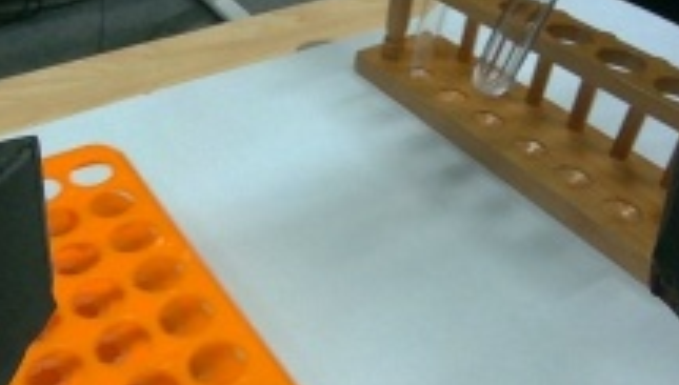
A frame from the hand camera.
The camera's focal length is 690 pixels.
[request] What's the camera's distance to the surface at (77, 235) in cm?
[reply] about 25.7cm
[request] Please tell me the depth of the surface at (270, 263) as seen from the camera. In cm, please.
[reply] about 32.1cm
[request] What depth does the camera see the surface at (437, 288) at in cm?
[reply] about 31.9cm
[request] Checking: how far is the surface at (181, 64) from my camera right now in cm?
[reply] about 49.2cm
